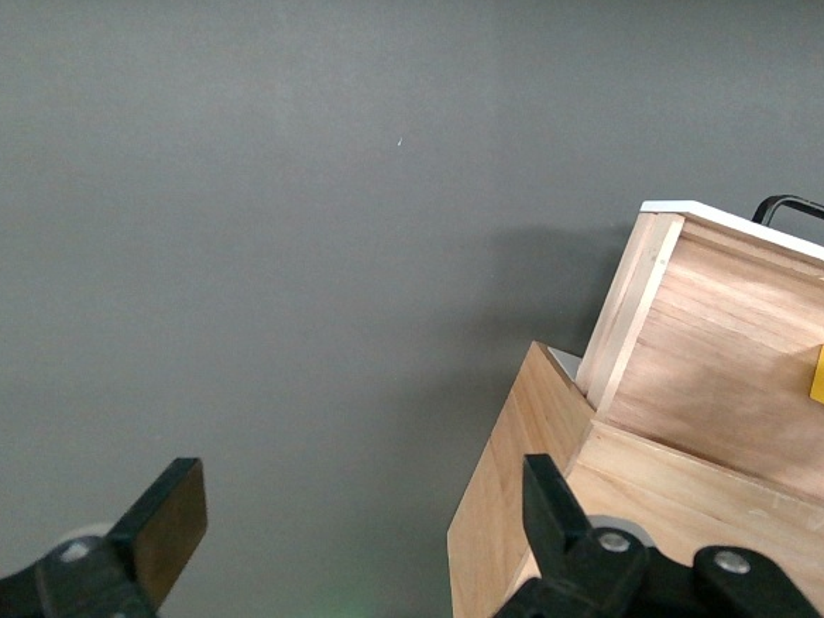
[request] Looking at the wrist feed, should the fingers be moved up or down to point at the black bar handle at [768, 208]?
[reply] Up, in the image.
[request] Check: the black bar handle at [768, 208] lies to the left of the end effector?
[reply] no
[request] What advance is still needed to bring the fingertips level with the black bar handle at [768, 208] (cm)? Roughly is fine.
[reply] The black bar handle at [768, 208]: 27 centimetres.
